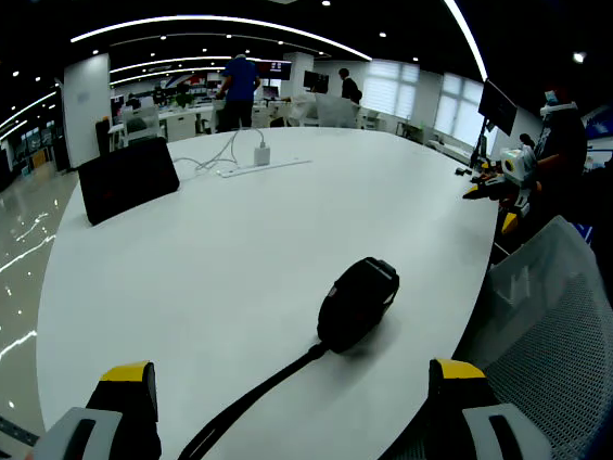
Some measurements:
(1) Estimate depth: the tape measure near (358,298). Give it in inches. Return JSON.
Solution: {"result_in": 7.2}
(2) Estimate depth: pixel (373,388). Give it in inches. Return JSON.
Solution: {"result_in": 6.9}
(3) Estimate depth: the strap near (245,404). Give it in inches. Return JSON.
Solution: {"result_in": 6.0}
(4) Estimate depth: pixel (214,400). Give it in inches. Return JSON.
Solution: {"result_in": 5.8}
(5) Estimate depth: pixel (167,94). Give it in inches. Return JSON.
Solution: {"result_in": 162.1}
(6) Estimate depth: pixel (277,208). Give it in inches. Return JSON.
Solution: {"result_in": 17.1}
